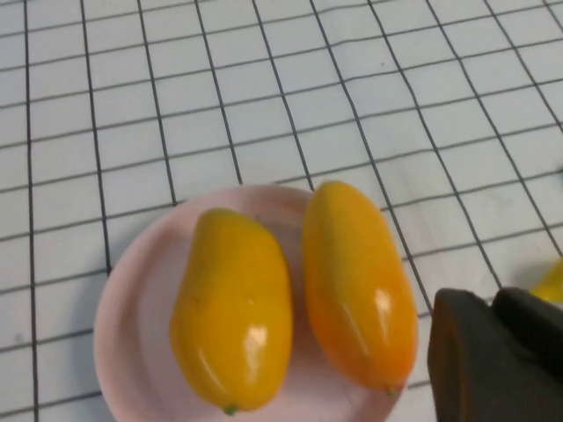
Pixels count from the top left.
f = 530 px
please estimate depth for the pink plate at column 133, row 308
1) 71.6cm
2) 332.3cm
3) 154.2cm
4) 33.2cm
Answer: 4)
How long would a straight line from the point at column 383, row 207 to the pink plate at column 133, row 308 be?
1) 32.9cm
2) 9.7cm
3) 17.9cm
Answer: 3)
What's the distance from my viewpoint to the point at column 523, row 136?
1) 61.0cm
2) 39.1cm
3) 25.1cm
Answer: 2)
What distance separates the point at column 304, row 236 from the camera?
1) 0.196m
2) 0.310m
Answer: 2)
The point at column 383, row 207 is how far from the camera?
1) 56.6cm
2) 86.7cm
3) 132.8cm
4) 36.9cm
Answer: 4)
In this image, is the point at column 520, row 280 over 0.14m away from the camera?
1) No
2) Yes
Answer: 2)
